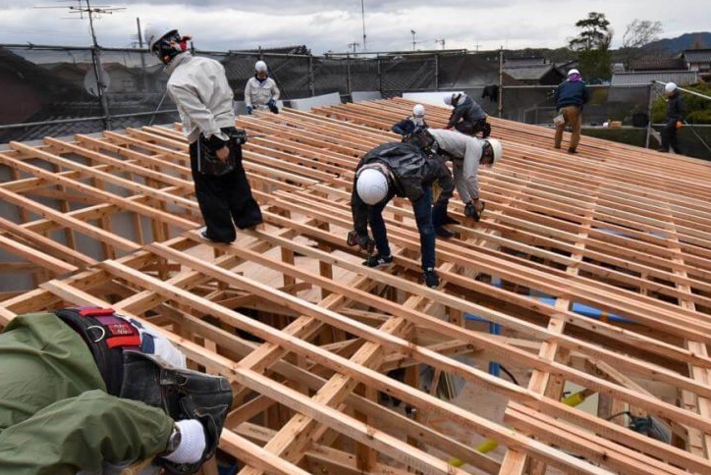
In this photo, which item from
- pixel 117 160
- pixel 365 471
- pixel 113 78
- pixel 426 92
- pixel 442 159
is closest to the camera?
pixel 365 471

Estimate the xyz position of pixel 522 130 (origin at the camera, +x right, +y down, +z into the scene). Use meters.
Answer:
(3.49, -2.25, 11.22)

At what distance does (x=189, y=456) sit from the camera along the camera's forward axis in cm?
201

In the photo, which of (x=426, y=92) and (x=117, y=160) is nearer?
(x=117, y=160)

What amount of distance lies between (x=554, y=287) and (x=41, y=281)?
165 inches

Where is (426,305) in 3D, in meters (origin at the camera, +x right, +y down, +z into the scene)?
(0.51, 0.48, 3.95)

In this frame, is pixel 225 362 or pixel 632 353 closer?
pixel 225 362

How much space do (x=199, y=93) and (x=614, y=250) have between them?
152 inches

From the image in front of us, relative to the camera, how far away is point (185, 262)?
13.0 ft

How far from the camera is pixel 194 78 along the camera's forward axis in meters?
3.89

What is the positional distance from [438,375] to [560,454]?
408 cm

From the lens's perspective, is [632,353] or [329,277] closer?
[632,353]

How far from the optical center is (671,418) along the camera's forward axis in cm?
280

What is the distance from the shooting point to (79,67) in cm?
834

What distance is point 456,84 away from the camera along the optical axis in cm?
1671

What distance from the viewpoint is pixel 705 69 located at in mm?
42464

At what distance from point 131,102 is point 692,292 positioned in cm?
866

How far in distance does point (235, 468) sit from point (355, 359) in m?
3.62

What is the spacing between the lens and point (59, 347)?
1.91 meters

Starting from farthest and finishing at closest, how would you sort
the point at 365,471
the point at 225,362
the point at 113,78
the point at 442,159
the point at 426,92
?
the point at 426,92 → the point at 113,78 → the point at 442,159 → the point at 365,471 → the point at 225,362

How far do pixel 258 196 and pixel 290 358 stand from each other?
2.32 meters

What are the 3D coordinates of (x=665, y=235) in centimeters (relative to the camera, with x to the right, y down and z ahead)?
(321, -3, 557)

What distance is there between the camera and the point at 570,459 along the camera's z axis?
2426 millimetres
